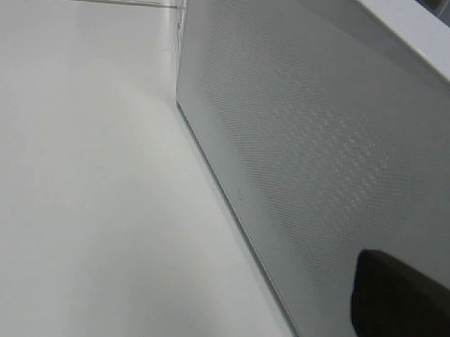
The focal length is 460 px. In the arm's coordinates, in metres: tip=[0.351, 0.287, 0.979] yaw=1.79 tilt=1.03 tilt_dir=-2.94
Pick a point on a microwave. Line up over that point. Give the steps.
Microwave: at (322, 179)
Going straight down, the gripper lands: below the picture
Gap right in the picture ≈ 0.105 m
Gap up in the picture ≈ 0.129 m
Picture right, in the arm's axes = (cos(yaw), sin(yaw)) = (cos(1.79), sin(1.79)) = (-0.217, 0.976)
Picture up, in the arm's axes = (-sin(yaw), cos(yaw)) = (-0.976, -0.217)
Move = gap right · picture right + gap up · picture up = 0.105 · (-0.217, 0.976) + 0.129 · (-0.976, -0.217) = (-0.149, 0.074) m
New position = tip + move = (0.351, 0.287) + (-0.149, 0.074) = (0.202, 0.361) m
Length of the move = √((-0.149)² + 0.074²) = 0.166 m
Lined up before moving (within 0.02 m)? 0.166 ≥ 0.02, so no
